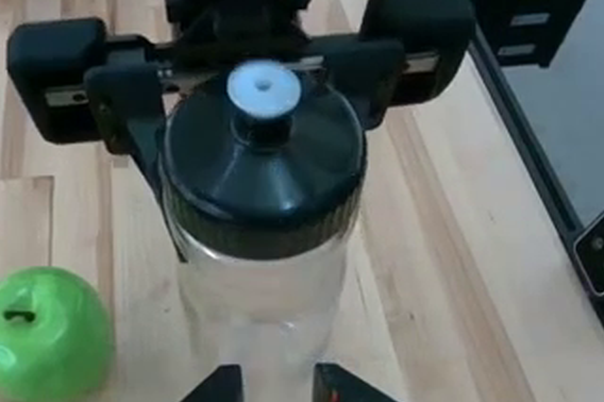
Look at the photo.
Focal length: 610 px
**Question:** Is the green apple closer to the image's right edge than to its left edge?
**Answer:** no

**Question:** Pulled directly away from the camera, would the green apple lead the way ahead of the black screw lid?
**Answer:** yes

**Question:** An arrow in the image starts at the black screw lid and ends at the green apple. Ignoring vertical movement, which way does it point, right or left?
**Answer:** left

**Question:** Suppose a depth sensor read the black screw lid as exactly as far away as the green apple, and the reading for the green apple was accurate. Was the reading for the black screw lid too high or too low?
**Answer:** too high

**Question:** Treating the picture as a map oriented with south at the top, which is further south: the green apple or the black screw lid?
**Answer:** the black screw lid

